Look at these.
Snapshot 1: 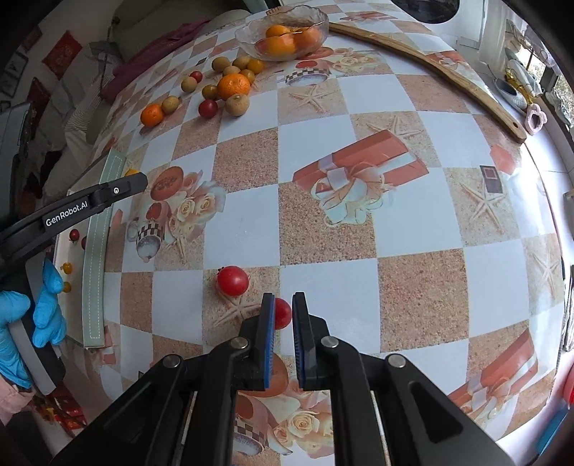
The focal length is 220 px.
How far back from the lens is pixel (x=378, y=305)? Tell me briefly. Roughly 127 millimetres from the viewpoint.
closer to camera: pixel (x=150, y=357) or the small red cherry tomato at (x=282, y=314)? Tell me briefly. The small red cherry tomato at (x=282, y=314), I think.
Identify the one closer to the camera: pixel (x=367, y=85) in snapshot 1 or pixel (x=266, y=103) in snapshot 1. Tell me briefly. It's pixel (x=367, y=85) in snapshot 1.
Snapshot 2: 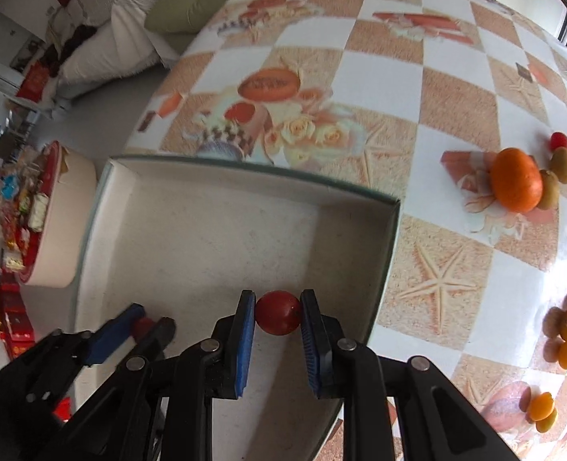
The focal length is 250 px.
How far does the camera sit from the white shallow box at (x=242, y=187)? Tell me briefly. 152 millimetres.
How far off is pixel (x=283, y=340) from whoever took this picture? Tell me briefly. Somewhere near 129 millimetres.
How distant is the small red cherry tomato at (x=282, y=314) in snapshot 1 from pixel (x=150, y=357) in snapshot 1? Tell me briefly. Just about 155 millimetres.
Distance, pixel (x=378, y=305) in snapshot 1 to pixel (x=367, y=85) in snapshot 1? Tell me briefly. Approximately 205 millimetres.
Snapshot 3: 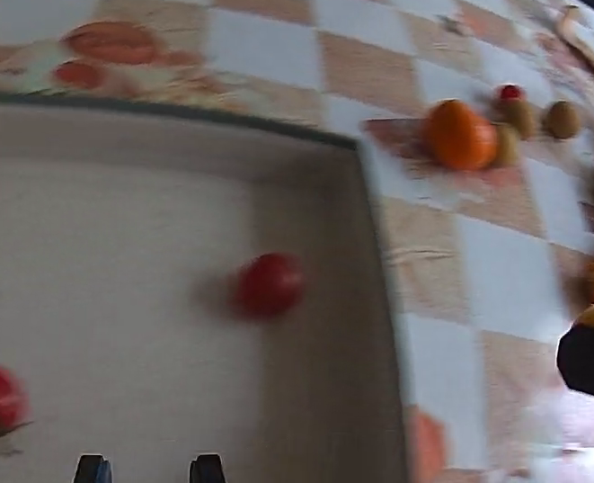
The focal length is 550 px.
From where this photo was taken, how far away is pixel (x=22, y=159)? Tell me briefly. I'd say 214 millimetres.
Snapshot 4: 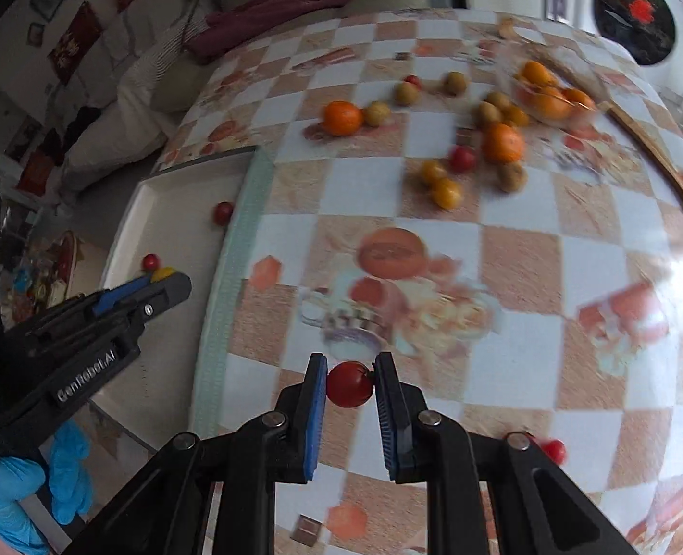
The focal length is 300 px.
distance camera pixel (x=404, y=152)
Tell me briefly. Depth: 244 millimetres.
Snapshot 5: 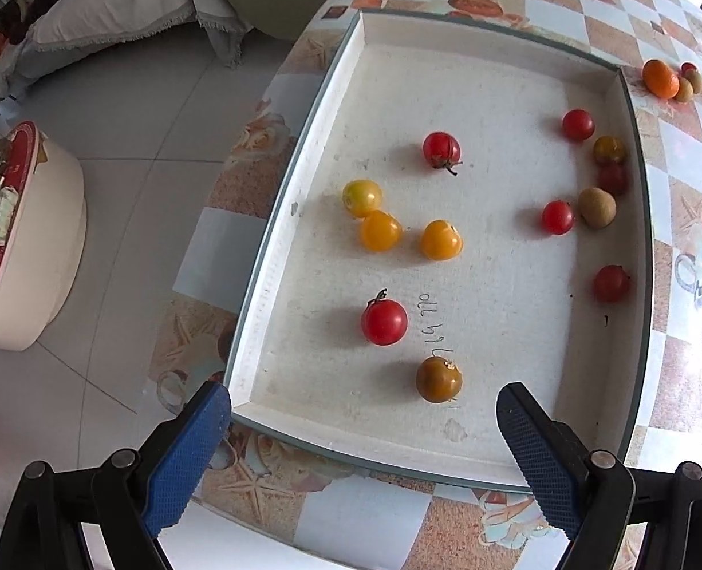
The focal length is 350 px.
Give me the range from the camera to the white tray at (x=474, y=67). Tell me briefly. Approximately 221 millimetres.
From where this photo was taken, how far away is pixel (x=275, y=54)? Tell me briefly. That's 1007 millimetres.
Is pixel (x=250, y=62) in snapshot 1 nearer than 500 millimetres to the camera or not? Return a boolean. true
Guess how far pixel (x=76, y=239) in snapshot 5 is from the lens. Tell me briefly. Close to 902 millimetres.
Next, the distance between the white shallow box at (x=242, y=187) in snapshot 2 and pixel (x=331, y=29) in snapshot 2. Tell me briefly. I'd say 176 millimetres.
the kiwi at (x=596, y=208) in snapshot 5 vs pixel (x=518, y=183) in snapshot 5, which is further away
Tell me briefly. Pixel (x=518, y=183) in snapshot 5.
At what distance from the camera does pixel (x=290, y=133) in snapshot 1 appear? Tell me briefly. About 178 millimetres.
